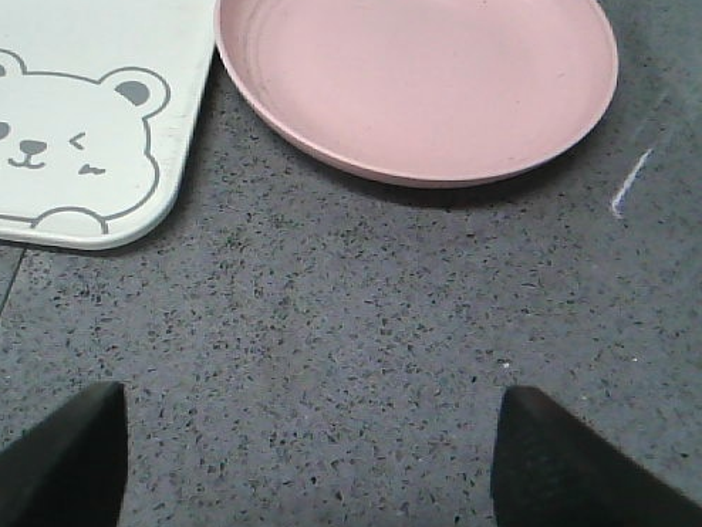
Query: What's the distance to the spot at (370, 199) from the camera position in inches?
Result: 12.7 inches
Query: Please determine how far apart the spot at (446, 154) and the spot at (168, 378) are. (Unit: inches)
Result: 6.4 inches
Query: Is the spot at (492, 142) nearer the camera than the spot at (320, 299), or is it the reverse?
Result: the spot at (320, 299)
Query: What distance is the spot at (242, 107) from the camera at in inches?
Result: 13.5 inches
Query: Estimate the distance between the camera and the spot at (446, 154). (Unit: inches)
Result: 13.1 inches
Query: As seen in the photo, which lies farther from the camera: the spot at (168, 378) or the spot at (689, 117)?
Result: the spot at (689, 117)
